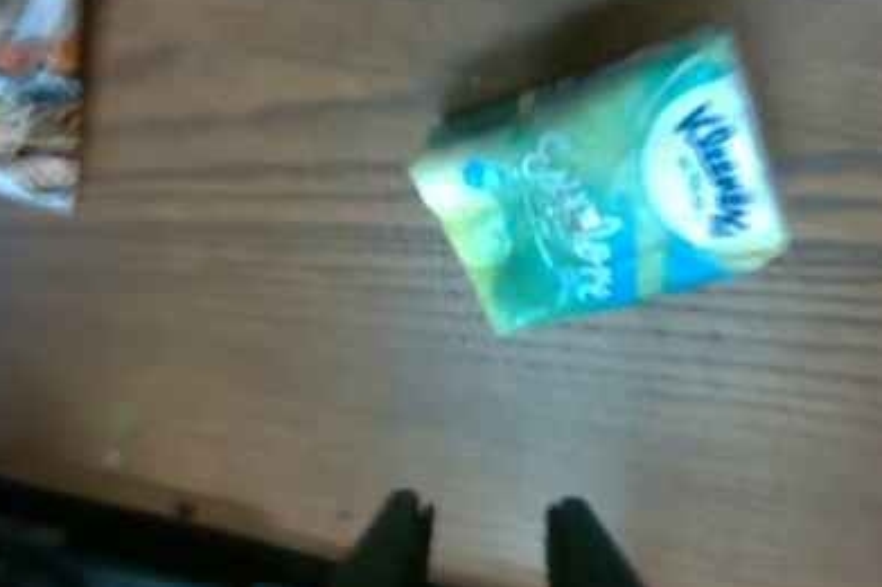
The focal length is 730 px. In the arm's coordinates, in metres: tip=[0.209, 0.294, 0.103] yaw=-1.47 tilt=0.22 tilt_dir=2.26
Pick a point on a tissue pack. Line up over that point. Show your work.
Tissue pack: pixel (601, 211)
Going straight down, the gripper lands at: (577, 234)
Gap right in the picture ≈ 0.005 m
Gap up in the picture ≈ 0.007 m
Picture right, in the arm's axes = (cos(yaw), sin(yaw)) = (cos(-1.47), sin(-1.47)) = (0.101, -0.995)
Picture up, in the arm's axes = (-sin(yaw), cos(yaw)) = (0.995, 0.101)
Move = gap right * picture right + gap up * picture up = 0.005 * (0.101, -0.995) + 0.007 * (0.995, 0.101) = (0.007, -0.004) m
New position = tip + move = (0.209, 0.294) + (0.007, -0.004) = (0.216, 0.290) m
Length of the move = sqrt(0.007^2 + (-0.004)^2) = 0.008 m
Lined up before moving (within 0.02 m)? 0.008 < 0.02, so yes
